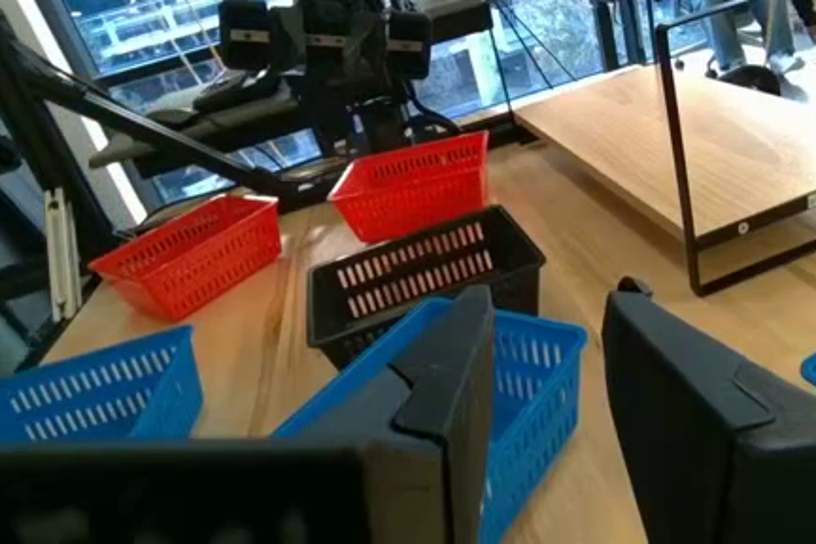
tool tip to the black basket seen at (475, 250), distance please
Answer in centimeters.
37.1 cm
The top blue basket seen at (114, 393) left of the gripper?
Yes
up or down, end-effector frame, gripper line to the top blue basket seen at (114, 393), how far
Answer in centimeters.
Down 20.9 cm
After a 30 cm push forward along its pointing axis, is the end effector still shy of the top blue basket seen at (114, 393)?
No
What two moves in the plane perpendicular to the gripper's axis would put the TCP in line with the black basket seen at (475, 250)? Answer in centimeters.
Left 2.7 cm; down 14.6 cm
